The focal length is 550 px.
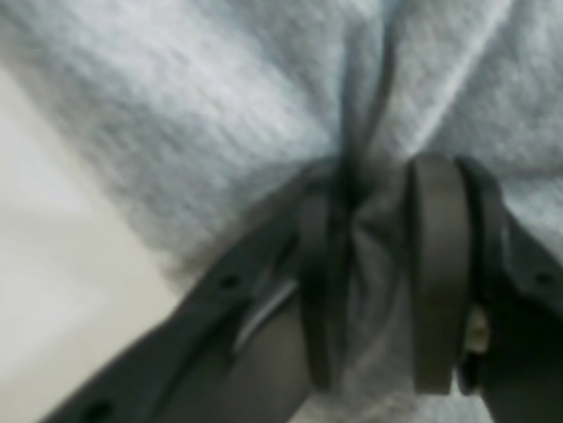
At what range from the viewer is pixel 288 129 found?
109 millimetres

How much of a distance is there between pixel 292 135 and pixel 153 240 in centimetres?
3.3

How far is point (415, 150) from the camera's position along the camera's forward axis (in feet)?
0.35

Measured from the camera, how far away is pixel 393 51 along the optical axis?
4.24 inches

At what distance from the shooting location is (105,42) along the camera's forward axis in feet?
0.34

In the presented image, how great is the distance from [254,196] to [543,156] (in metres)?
0.06

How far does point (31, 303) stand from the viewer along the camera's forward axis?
0.14m

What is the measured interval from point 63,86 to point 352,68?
0.168 ft

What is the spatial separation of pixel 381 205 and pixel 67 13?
0.06 metres

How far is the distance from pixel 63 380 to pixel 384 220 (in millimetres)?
87

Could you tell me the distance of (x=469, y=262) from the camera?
86 millimetres

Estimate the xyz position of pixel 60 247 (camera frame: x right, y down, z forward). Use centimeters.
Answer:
(-4.8, 0.8, 13.7)

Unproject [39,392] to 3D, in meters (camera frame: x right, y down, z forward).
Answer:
(-0.055, 0.043, 0.143)

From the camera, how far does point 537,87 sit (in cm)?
10.5

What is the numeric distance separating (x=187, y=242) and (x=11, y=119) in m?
0.05

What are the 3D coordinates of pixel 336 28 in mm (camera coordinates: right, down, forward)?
(11, -35, 106)

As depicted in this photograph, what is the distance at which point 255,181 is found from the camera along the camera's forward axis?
10.8 centimetres

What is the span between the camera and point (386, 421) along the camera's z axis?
11.4 cm
